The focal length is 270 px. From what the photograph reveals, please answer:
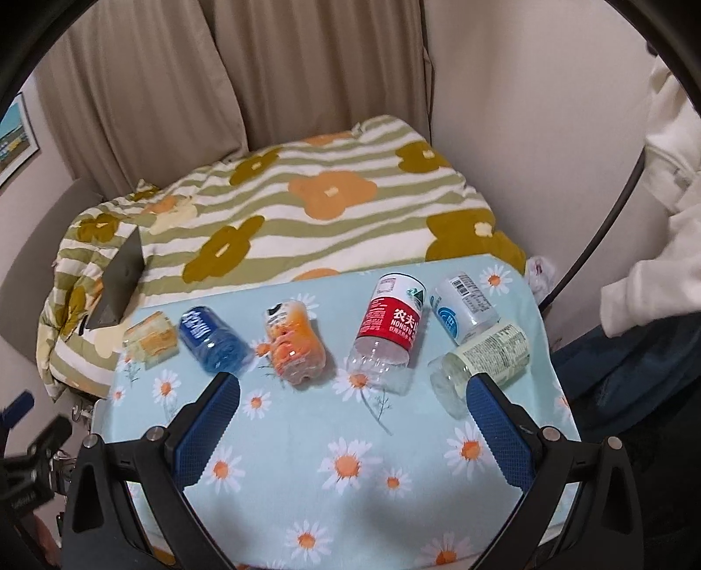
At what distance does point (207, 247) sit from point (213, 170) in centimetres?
62.3

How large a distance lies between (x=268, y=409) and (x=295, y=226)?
1.851 feet

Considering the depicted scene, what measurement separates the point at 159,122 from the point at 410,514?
177.7 cm

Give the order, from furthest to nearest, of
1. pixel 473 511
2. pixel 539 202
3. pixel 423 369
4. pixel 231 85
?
1. pixel 231 85
2. pixel 539 202
3. pixel 423 369
4. pixel 473 511

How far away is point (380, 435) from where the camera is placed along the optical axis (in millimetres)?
263

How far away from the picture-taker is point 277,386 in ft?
1.014

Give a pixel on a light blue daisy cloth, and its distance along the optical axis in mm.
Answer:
[333,473], 242 mm

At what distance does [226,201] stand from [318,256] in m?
0.603

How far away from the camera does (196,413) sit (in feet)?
0.253

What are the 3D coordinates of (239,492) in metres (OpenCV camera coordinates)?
(-0.128, 0.222, 0.230)

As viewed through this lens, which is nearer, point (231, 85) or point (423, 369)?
point (423, 369)

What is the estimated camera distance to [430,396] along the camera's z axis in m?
0.282

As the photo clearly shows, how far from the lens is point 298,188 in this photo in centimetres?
84.2

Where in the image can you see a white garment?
[685, 237]

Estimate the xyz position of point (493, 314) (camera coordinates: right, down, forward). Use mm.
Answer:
(161, 17, 272)

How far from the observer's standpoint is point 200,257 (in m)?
0.766

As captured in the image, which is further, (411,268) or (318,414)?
(411,268)

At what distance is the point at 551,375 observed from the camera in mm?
225

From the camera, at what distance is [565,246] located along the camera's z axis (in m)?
0.563
